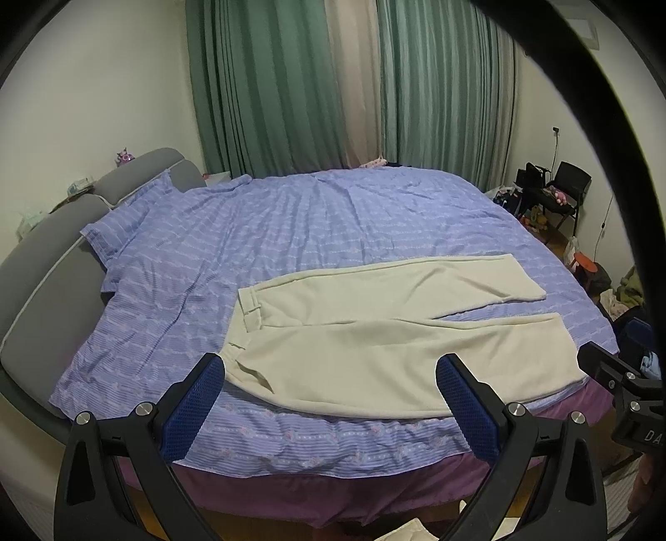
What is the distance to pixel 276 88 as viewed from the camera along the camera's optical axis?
5.841ft

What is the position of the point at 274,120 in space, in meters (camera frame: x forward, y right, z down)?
(1.973, -0.511, -1.486)

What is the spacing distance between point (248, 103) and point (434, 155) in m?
1.851

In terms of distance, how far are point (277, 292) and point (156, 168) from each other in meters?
1.213

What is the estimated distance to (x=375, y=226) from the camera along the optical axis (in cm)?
92.8

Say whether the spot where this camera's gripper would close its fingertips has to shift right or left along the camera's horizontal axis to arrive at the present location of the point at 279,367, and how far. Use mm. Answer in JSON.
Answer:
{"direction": "left", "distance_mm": 106}

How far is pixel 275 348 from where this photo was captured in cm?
54.2

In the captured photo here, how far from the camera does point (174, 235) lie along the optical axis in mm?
815

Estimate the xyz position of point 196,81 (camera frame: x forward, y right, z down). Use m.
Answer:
(1.580, -1.253, -1.875)

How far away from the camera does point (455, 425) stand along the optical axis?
398 mm

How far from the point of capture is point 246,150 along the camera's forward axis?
82.28 inches

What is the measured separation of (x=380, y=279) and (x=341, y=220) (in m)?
0.368

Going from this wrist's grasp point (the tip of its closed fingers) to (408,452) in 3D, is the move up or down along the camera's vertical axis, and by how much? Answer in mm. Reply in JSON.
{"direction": "down", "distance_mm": 278}

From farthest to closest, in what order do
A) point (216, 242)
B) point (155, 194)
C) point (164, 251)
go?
point (155, 194) → point (216, 242) → point (164, 251)

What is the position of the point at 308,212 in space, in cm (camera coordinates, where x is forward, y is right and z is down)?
(105.4, -9.4, -29.3)

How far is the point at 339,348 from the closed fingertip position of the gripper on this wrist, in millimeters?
428

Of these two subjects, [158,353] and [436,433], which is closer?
[436,433]

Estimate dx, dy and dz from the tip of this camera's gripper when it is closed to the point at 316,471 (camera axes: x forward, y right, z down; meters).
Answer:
(0.238, -0.026, 0.306)

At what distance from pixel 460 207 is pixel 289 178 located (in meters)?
1.028

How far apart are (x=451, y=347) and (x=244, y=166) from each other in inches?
93.62

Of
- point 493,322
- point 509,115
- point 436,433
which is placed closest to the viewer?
point 436,433

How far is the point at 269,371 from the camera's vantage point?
49.5 centimetres

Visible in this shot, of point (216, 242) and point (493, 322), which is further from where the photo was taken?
point (216, 242)

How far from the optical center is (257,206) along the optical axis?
3.866 ft

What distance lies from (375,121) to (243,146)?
1259 millimetres

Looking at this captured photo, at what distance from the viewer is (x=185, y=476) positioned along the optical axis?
0.349 meters
